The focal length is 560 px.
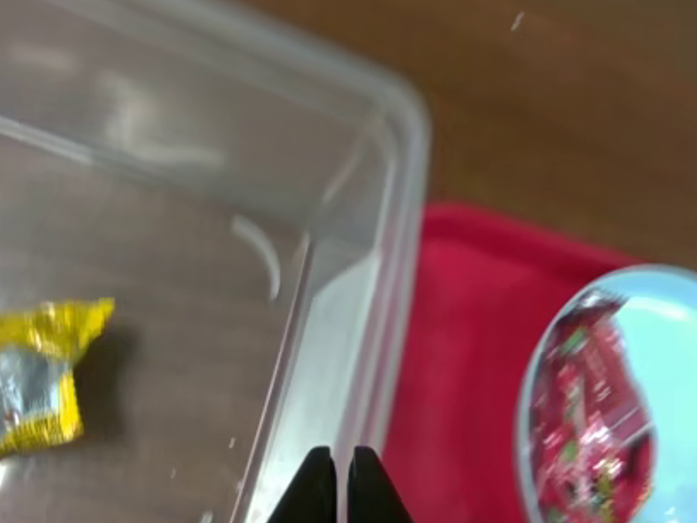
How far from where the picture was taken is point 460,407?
249mm

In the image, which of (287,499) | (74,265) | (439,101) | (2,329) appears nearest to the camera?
(287,499)

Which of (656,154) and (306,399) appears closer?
(306,399)

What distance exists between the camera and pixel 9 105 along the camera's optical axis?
0.768 ft

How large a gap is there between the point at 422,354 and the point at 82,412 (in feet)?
0.466

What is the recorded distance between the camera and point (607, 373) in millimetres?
243

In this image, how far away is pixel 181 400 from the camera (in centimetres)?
21.6

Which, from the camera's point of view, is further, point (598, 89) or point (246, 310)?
point (598, 89)

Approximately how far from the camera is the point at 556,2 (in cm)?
35.1

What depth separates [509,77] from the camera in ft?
1.079

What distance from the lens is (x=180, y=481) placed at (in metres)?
0.206

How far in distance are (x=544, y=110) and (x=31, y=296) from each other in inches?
11.17

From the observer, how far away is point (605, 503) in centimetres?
23.7

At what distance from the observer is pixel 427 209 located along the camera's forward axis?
26.3cm

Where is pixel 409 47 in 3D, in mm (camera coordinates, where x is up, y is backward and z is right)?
(120, -314, 34)

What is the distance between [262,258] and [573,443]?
16.0 centimetres

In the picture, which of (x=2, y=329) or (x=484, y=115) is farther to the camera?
(x=484, y=115)

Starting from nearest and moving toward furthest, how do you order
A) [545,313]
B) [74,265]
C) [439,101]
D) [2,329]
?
[2,329] < [74,265] < [545,313] < [439,101]

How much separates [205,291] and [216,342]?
0.022 meters

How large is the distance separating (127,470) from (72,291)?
0.073 m

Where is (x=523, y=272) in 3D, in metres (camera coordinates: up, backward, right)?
(-0.006, -0.284, 0.090)

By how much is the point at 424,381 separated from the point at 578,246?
0.353 ft

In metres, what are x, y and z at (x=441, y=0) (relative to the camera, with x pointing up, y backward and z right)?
(0.155, -0.333, 0.055)
